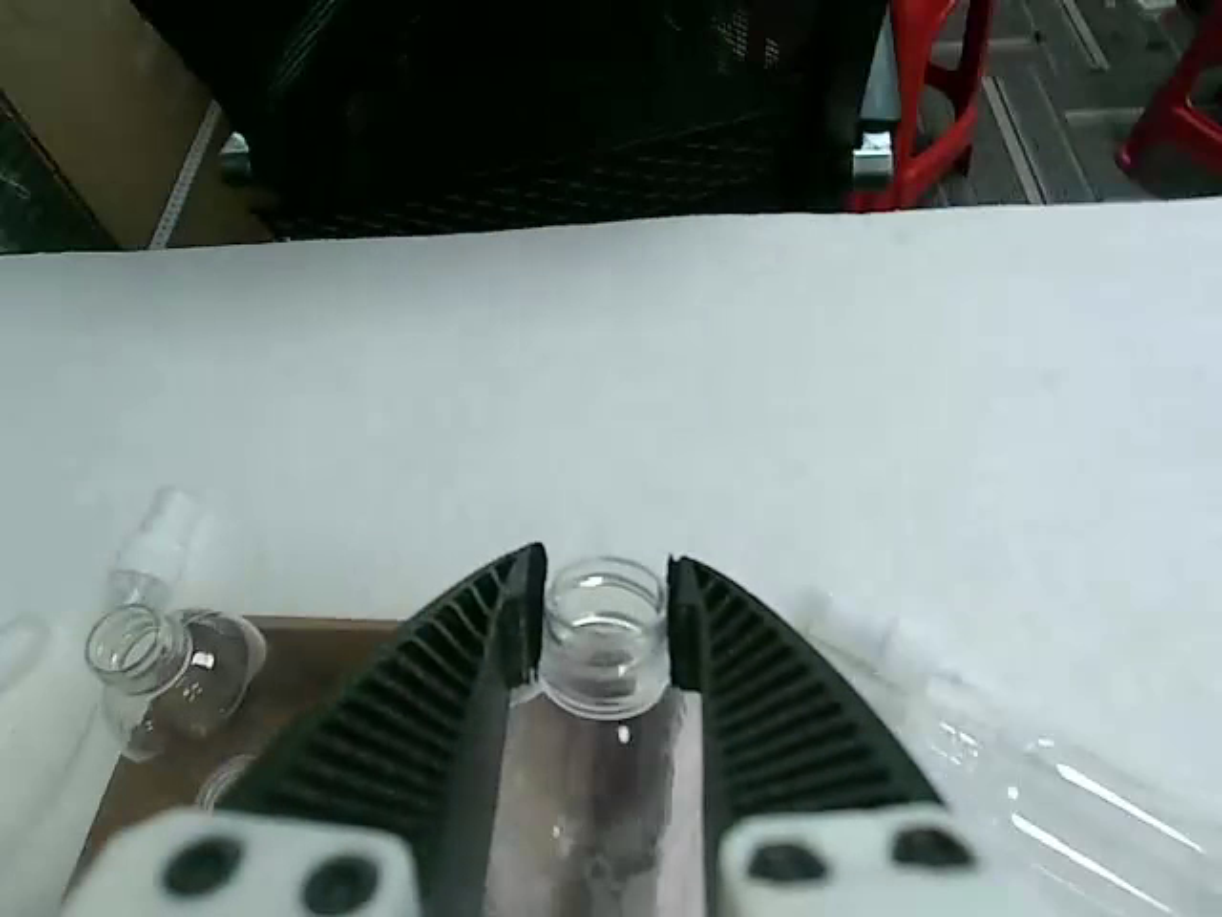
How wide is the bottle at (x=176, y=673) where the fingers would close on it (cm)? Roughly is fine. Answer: 4 centimetres.
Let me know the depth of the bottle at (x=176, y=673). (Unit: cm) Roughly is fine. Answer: 21 centimetres.
